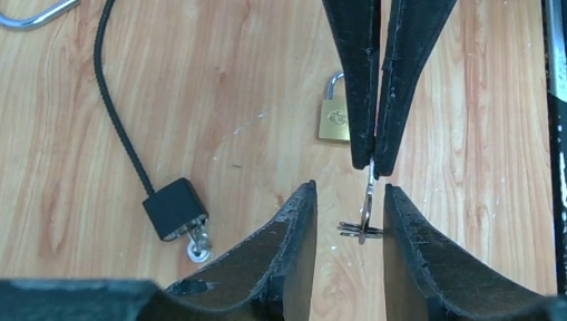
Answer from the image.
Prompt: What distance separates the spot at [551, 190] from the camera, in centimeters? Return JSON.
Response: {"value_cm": 34.7}

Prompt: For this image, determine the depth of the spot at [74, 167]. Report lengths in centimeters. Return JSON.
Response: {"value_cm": 37.0}

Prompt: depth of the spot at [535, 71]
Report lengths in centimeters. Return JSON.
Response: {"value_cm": 36.9}

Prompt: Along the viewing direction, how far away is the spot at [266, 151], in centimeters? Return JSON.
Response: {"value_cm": 36.5}

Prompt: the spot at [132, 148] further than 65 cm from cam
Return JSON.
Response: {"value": false}

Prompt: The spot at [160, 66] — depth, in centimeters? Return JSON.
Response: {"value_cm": 38.5}

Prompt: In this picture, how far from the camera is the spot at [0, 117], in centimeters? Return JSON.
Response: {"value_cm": 38.2}

